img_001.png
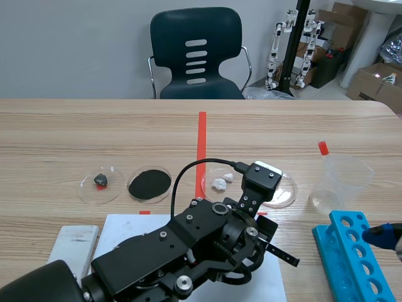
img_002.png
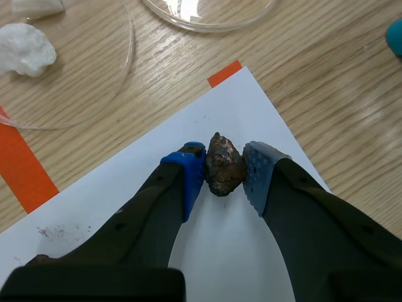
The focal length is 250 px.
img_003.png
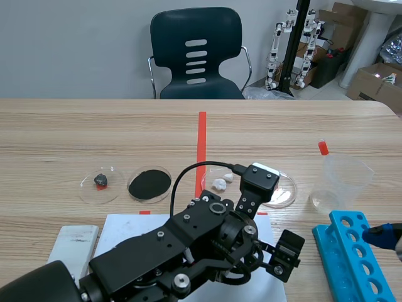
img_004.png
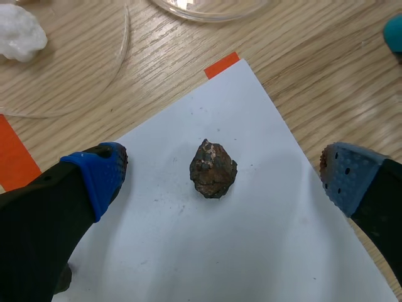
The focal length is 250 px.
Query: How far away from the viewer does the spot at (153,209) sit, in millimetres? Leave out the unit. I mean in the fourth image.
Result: 125
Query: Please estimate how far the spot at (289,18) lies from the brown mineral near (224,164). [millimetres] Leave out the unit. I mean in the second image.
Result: 85
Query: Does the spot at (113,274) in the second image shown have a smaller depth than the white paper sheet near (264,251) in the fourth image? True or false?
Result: true
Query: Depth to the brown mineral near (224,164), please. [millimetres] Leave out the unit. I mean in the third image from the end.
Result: 130
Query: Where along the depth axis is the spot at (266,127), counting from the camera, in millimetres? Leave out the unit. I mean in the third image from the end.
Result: 129
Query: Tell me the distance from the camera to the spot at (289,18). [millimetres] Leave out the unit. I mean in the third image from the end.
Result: 130
